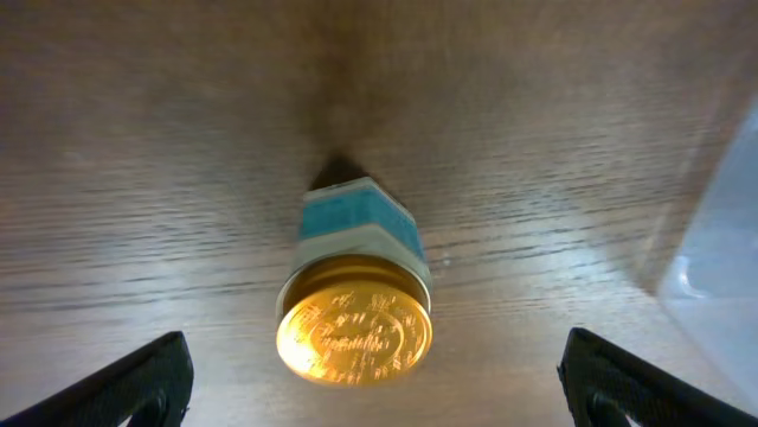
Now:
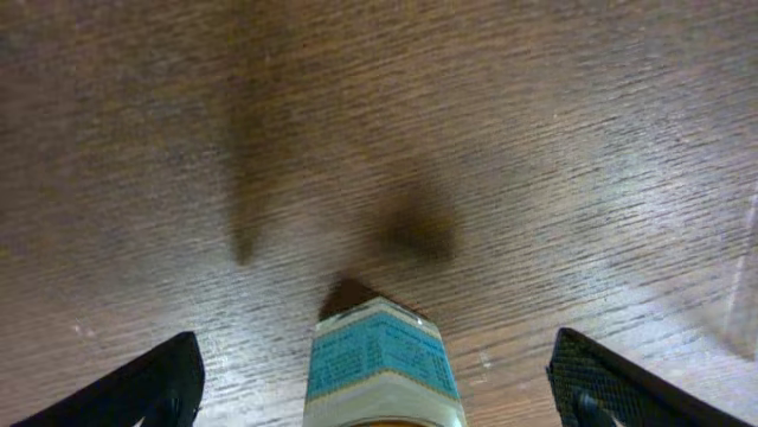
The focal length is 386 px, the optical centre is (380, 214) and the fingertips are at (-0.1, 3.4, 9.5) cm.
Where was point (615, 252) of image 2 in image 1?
[575, 176]
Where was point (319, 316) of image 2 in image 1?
[310, 187]
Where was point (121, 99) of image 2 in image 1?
out of view
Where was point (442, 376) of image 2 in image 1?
[415, 245]
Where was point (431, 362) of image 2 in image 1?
[407, 233]
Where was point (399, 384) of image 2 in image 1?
[383, 235]
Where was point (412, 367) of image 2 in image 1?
[393, 228]
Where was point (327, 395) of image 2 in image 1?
[318, 236]
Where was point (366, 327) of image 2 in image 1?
[355, 195]
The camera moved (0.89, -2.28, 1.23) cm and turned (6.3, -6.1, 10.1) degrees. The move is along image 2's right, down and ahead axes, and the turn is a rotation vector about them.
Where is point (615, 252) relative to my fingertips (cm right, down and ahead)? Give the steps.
Match in image 1: (575, 176)
Lens distortion: small
With the camera's turn undone = (575, 176) rotated by (-6.3, 6.1, -10.1) degrees = (621, 178)
Disparity in y = 178 - 252 = -74 px
Pixels from centre = 178 - 214 = -36 px
Depth = (focal length * move down - pixels from centre * move ahead) / disparity = (386 * (-2.28) - (-36) * 1.23) / (-74) = (-880.08 - (-44.28)) / (-74) = -835.8 / (-74) = 11.3 cm
Right of the camera = (x - centre x) * depth / focal length = (615 - 380) * 11.3 / 386 = 6.9 cm
Down from the camera = (y - centre y) * depth / focal length = (252 - 214) * 11.3 / 386 = 1.1 cm
Offset = (right, down, depth) - fingertips = (6.9, 1.1, 11.3) - (-0.1, 3.4, 9.5) = (7.0, -2.3, 1.8) cm
Is that point where the fingertips would close? no
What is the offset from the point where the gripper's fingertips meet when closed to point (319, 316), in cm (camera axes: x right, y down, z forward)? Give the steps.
Match in image 1: (310, 187)
Lens distortion: small
With the camera's turn undone = (310, 187) rotated by (-6.3, 6.1, -10.1) degrees = (352, 238)
Disparity in y = 238 - 316 = -78 px
Pixels from centre = 238 - 214 = 24 px
Depth = (focal length * move down - pixels from centre * move ahead) / disparity = (386 * (-2.28) - 24 * 1.23) / (-78) = (-880.08 - 29.52) / (-78) = -909.6 / (-78) = 11.7 cm
Right of the camera = (x - centre x) * depth / focal length = (319 - 380) * 11.7 / 386 = -1.8 cm
Down from the camera = (y - centre y) * depth / focal length = (316 - 214) * 11.7 / 386 = 3.1 cm
Offset = (right, down, depth) - fingertips = (-1.8, 3.1, 11.7) - (-0.1, 3.4, 9.5) = (-1.7, -0.3, 2.2) cm
Is that point where the fingertips would close? no
